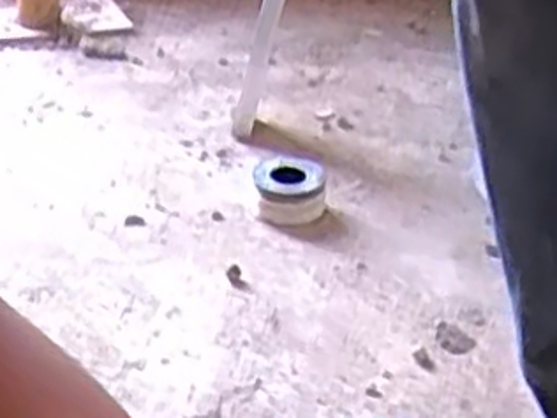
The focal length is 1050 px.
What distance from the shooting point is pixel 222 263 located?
1.068m

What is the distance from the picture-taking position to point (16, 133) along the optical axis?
52.56 inches

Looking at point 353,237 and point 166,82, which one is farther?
point 166,82

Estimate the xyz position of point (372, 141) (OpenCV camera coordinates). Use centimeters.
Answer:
(11.7, -8.3, 130.6)

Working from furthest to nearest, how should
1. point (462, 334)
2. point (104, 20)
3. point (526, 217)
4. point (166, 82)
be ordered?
point (104, 20)
point (166, 82)
point (462, 334)
point (526, 217)

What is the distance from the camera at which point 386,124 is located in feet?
4.428

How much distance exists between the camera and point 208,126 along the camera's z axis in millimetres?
1318

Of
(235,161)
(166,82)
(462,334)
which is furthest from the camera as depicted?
(166,82)

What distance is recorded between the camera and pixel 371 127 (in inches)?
52.61

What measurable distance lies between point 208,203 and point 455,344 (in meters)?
0.331

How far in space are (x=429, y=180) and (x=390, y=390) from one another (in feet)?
1.245

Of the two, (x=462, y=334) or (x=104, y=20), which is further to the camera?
(x=104, y=20)

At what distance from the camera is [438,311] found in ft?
3.336

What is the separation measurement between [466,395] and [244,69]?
0.665 meters

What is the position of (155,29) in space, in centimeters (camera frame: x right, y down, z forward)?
(-19.6, -28.8, 166.9)

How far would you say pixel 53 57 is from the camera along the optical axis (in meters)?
1.483

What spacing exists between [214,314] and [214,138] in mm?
344

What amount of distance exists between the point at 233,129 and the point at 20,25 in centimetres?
46.7

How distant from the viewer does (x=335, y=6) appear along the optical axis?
1.801 metres

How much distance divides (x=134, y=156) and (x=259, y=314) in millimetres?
333

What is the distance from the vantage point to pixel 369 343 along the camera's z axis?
96.8cm

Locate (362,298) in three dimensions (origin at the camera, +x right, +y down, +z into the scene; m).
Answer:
(0.081, 0.087, 1.031)

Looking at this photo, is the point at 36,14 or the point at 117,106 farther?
the point at 36,14
